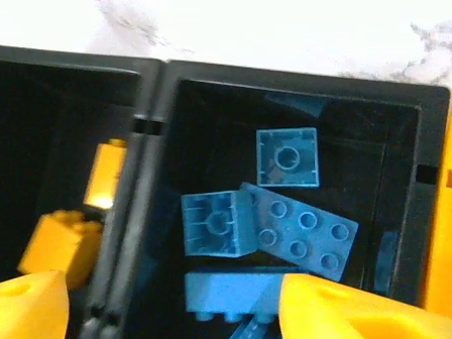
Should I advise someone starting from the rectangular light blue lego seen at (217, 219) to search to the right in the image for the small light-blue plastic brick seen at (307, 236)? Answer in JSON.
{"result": "yes"}
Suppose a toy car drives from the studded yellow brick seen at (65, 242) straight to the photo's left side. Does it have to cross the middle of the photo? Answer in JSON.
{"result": "no"}
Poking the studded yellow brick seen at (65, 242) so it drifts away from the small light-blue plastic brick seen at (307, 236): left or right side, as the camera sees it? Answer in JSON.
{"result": "right"}
